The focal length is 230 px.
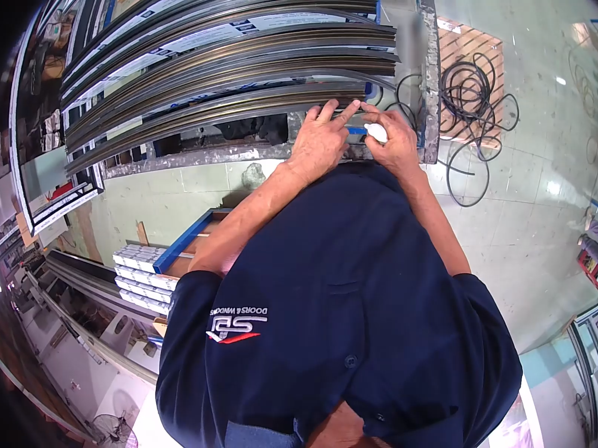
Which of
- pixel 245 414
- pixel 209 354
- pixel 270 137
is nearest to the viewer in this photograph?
pixel 245 414

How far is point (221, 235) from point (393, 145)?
0.322 m

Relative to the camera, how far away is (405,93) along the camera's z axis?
3.478ft

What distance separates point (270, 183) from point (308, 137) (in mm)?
99

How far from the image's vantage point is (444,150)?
115.2 cm

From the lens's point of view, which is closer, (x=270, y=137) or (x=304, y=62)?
(x=304, y=62)

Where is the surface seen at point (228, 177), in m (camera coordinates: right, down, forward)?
(-0.478, -0.311, 1.476)

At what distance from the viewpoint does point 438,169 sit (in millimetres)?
1210

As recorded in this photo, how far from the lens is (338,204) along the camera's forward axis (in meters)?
0.314

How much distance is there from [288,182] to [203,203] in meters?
1.443

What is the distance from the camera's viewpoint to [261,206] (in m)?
0.359

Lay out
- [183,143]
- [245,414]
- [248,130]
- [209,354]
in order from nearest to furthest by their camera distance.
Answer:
1. [245,414]
2. [209,354]
3. [248,130]
4. [183,143]

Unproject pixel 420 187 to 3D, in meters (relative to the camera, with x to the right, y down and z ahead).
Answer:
(0.213, -0.065, 0.363)

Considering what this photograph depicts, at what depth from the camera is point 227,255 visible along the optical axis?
0.347 m

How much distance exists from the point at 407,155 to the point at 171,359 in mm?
451

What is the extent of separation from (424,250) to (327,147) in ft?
0.723

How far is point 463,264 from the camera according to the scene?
13.13 inches

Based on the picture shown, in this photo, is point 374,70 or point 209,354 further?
point 374,70

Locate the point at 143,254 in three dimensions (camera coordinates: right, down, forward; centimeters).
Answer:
(-144.5, 27.8, 175.8)

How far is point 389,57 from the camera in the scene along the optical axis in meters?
0.324

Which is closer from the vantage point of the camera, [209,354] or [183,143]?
[209,354]

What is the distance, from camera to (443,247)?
1.123 feet

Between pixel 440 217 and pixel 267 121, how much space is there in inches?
18.90
